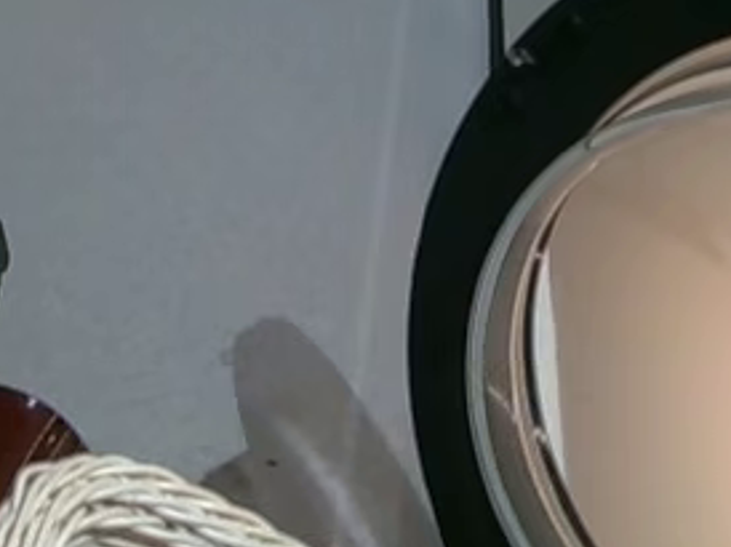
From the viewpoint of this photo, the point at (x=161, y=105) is 99.3 cm away.
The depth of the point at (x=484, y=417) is 47.5 cm.
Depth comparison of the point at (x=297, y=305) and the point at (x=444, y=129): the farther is the point at (x=444, y=129).
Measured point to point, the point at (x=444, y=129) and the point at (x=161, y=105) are 38.7 cm apart.
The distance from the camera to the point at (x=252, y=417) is 82.3 cm.
